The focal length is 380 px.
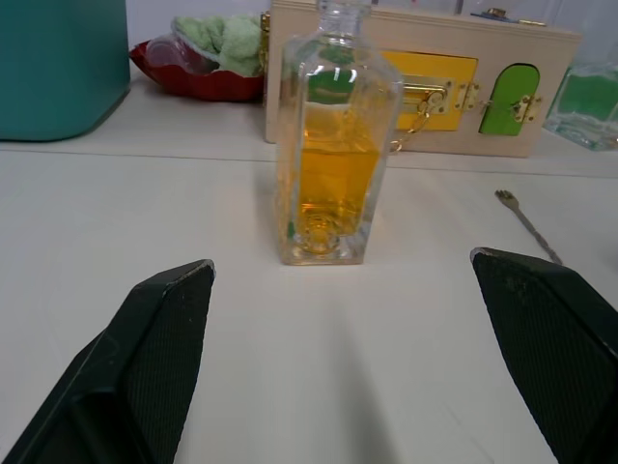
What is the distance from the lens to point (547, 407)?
0.070 metres

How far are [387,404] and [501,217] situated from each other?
21.6cm

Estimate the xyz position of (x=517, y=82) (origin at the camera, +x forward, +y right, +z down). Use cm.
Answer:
(38.4, 21.3, -15.2)

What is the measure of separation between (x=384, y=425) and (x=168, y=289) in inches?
4.49

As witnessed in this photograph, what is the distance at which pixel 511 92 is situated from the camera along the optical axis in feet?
1.274

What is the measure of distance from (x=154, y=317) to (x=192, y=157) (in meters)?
0.298

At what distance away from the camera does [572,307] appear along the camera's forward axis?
0.066 meters

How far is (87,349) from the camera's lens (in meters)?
0.064

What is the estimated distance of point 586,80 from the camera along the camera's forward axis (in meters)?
0.495

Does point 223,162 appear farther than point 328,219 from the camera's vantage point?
Yes

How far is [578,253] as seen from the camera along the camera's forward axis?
0.276 meters

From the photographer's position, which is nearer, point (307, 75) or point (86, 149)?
point (307, 75)

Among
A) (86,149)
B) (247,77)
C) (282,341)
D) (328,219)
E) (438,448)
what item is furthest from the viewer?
(247,77)

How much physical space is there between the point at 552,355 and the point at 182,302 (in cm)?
7.3

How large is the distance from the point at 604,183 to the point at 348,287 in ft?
1.156

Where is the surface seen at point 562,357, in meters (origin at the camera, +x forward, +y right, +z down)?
(0.067, 0.046, 0.023)

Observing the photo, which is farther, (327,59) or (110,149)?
(110,149)

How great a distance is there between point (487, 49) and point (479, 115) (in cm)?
6.4

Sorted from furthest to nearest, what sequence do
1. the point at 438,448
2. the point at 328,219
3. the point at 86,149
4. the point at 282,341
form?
1. the point at 86,149
2. the point at 328,219
3. the point at 282,341
4. the point at 438,448

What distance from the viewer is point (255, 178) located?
0.321 metres

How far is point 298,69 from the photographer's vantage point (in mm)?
192

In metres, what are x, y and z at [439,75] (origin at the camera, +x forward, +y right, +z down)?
(0.368, 0.128, -0.151)

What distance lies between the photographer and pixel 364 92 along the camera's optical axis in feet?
0.639
